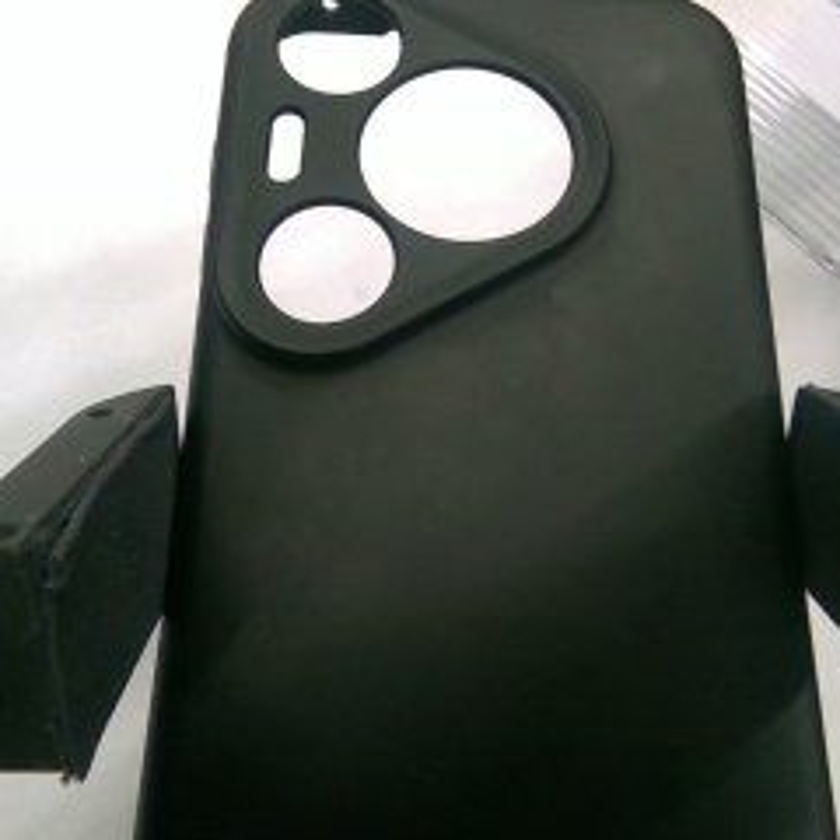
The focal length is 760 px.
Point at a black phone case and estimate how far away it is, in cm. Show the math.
Position in the image: (488, 638)
Edges: (189, 416), (777, 420)
Span in the image = sqrt((777 - 189)^2 + (420 - 416)^2) = 588 px
Real span: about 6.7 cm
Depth = focal length * real span / span in the image = 760 * 6.7 / 588 = 8.7 cm
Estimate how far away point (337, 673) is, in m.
0.078
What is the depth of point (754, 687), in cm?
7.9
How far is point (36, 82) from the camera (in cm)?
23.6
